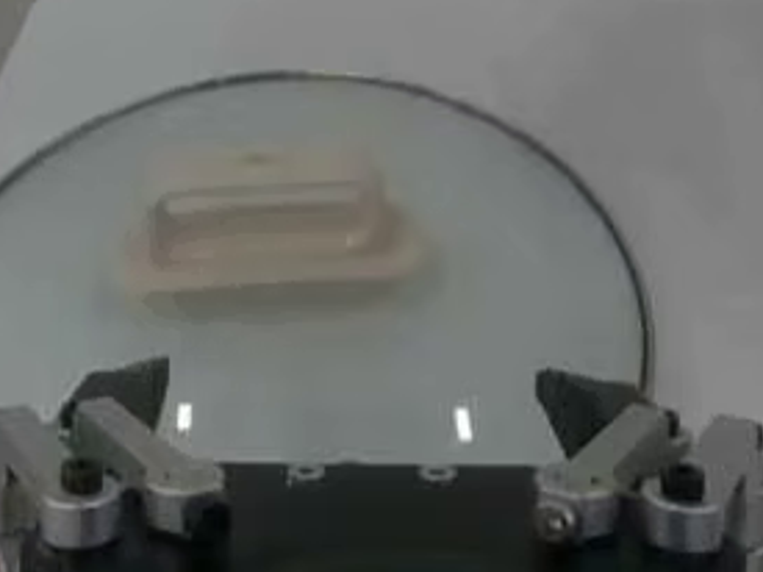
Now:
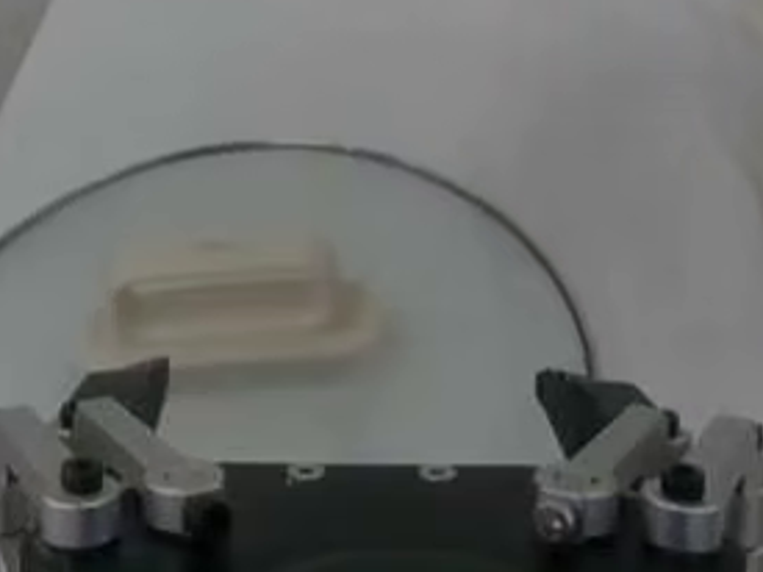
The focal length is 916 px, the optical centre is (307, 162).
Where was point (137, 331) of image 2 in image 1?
[174, 248]
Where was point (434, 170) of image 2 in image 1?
[469, 102]
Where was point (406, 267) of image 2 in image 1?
[445, 196]
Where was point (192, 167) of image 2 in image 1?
[220, 96]
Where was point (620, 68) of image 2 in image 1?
[657, 5]
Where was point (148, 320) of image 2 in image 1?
[186, 238]
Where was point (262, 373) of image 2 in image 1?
[299, 298]
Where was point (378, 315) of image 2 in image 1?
[423, 237]
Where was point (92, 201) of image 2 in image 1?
[117, 128]
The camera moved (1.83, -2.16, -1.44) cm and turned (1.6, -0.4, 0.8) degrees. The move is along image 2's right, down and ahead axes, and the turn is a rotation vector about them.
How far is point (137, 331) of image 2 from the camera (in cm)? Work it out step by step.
In image 1: (174, 248)
Lens distortion: small
Without the rotation = (174, 248) rotated by (-1.6, 0.4, -0.8) degrees = (182, 276)
Disparity in y = 276 - 331 = -55 px
Pixels from centre = 276 - 162 = 114 px
Depth = (focal length * move down - pixels from centre * move ahead) / disparity = (916 * (-2.16) - 114 * (-1.44)) / (-55) = (-1978.56 - (-164.16)) / (-55) = -1814.4 / (-55) = 33.0 cm
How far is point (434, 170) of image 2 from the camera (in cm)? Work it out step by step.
In image 1: (469, 102)
Lens distortion: small
Without the rotation = (469, 102) rotated by (-1.6, 0.4, -0.8) degrees = (475, 125)
Disparity in y = 125 - 170 = -45 px
Pixels from centre = 125 - 162 = -37 px
Depth = (focal length * move down - pixels from centre * move ahead) / disparity = (916 * (-2.16) - (-37) * (-1.44)) / (-45) = (-1978.56 - 53.28) / (-45) = -2031.84 / (-45) = 45.2 cm
